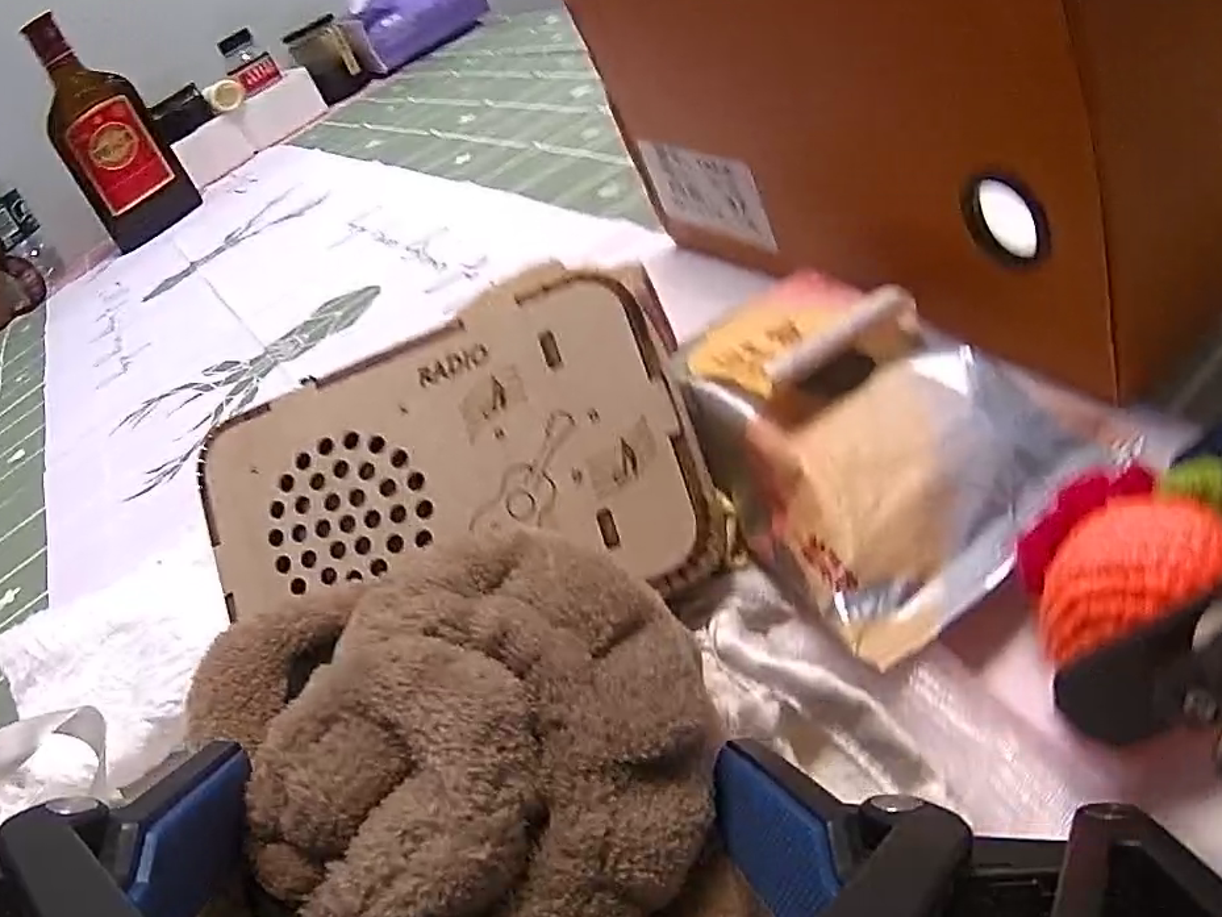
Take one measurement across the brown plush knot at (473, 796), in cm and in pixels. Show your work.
True size ≈ 7.0 cm
Edge pixels: (257, 876), (711, 709)
Size in pixels = √((711 - 257)² + (876 - 709)²) = 484 px
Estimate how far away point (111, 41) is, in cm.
94.2
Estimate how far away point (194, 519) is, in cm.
38.7
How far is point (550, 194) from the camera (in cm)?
48.6
